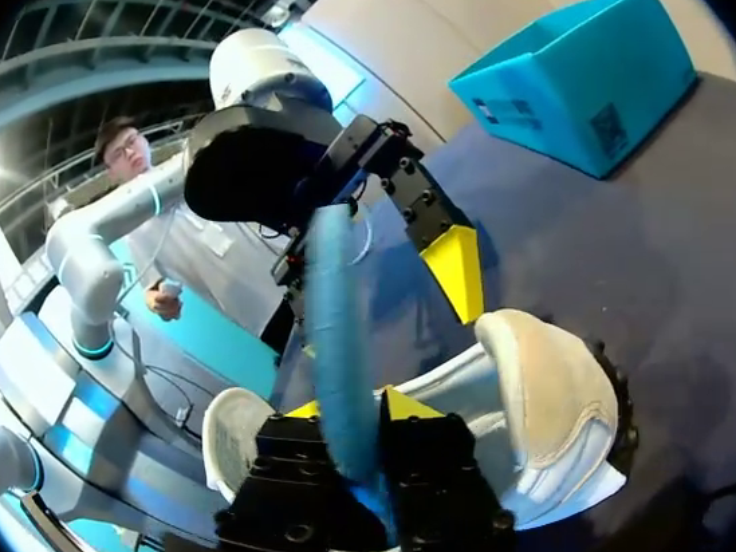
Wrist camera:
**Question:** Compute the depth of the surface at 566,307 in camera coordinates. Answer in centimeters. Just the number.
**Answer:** 17.3

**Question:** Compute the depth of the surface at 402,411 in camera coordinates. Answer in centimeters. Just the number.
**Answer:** 9.1

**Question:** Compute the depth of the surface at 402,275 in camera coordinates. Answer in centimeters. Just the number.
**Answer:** 42.1

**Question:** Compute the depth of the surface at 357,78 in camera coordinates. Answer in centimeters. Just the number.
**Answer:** 140.7

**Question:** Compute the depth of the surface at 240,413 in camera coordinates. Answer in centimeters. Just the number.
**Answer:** 11.2

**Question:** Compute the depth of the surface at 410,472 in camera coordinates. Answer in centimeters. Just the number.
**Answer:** 6.1

